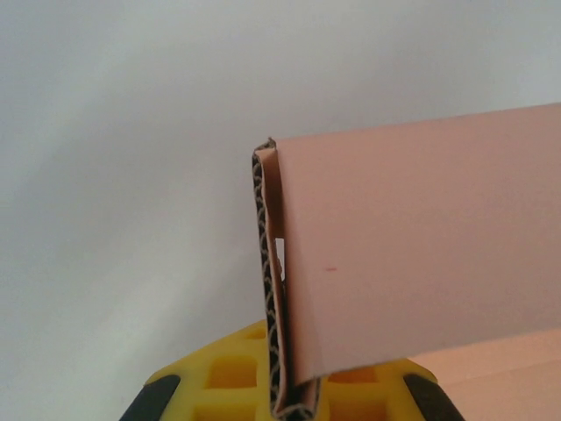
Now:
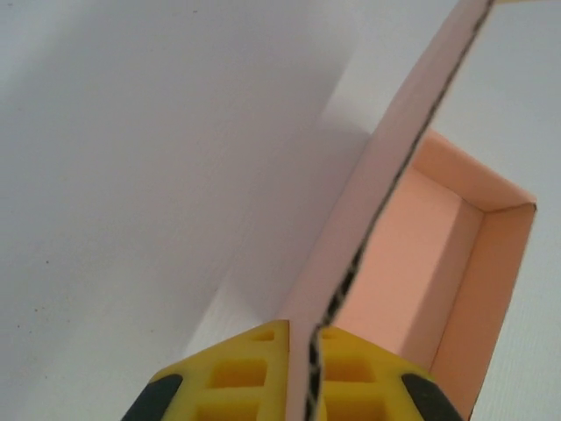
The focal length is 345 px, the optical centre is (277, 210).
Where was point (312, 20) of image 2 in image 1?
out of view
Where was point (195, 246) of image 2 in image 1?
[113, 86]
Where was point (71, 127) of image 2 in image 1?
out of view
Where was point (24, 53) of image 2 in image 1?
out of view
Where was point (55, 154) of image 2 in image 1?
out of view
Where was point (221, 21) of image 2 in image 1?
out of view
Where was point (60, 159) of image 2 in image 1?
out of view
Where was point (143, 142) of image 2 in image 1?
out of view
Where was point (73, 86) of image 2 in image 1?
out of view
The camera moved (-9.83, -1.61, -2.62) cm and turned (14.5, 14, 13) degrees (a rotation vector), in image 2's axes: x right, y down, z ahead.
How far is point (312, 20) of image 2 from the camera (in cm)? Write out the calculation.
Match in image 1: out of view, so can't triangulate
Depth ~ 25.4 cm
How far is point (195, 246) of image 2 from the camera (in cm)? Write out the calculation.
Match in image 1: (113, 86)
Lens distortion: small
Without the rotation = (113, 86) rotated by (-14.5, -14, -13) degrees = (-13, 219)
Parallax in x = -13 - 195 = -208 px
Pixels from centre = -13 - 277 = -290 px
Depth = (focal length * move right - pixels from centre * move ahead) / parallax = (345 * (-9.83) - (-290) * (-2.62)) / (-208) = (-3391.35 - 759.8) / (-208) = -4151.15 / (-208) = 20.0 cm
